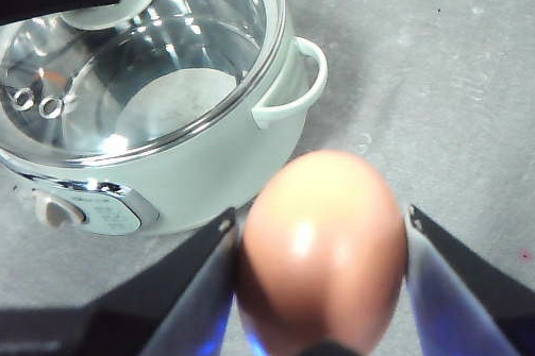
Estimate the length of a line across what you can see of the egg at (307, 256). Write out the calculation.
Physical size ~ 4.0 cm
Endpoints: (239, 264), (406, 246)
Size in pixels = sqrt((406 - 239)**2 + (264 - 246)**2) = 168 px
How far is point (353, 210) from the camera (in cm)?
10.8
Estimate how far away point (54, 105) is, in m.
0.406
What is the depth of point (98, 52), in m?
0.448
